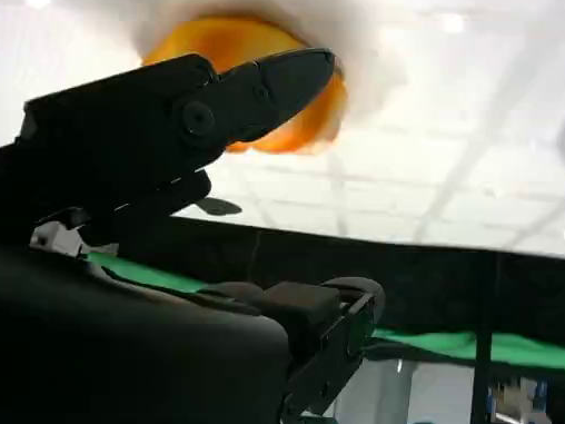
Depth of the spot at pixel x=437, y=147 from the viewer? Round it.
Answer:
That's 27 centimetres.
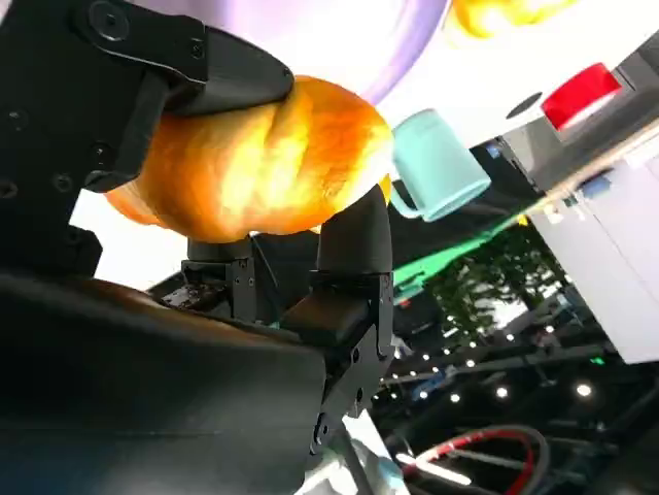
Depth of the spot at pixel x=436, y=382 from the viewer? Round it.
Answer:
That's 546 centimetres.
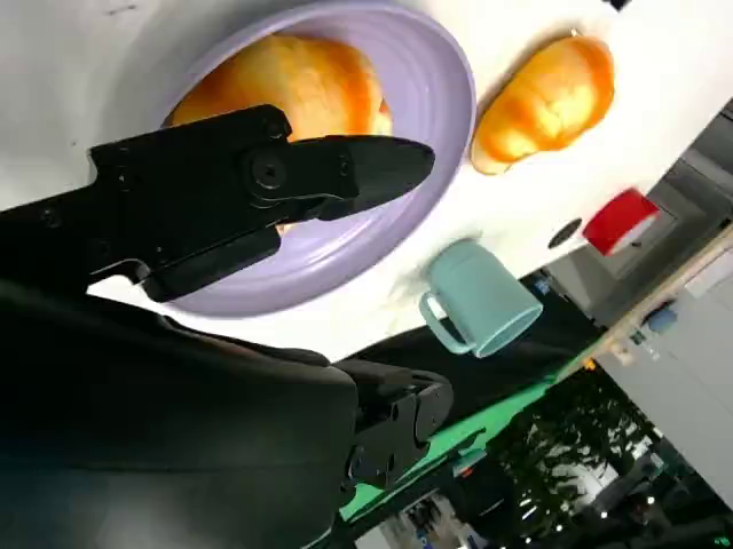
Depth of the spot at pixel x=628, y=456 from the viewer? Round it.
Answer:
That's 361 centimetres.
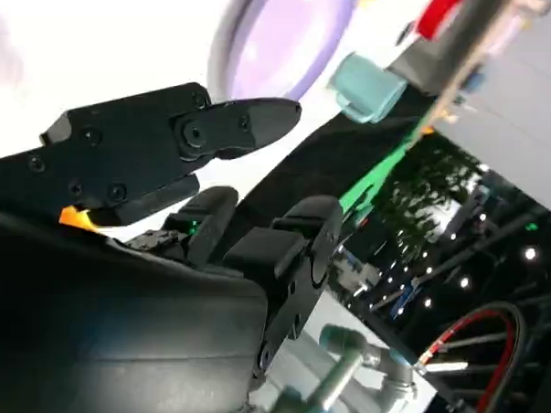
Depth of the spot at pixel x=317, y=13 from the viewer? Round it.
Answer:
That's 39 centimetres.
